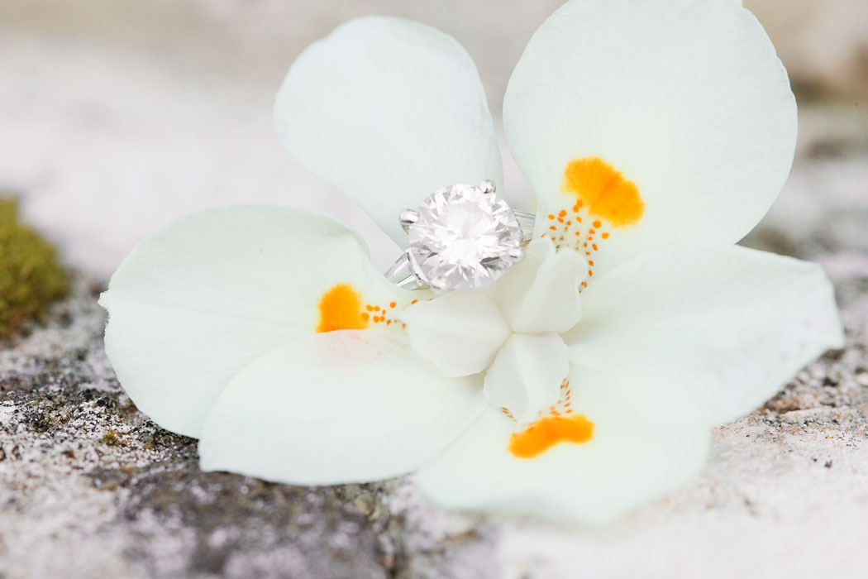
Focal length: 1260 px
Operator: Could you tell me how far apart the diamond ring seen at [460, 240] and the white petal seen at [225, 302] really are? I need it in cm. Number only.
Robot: 2.0
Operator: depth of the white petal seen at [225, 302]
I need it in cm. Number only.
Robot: 10.2
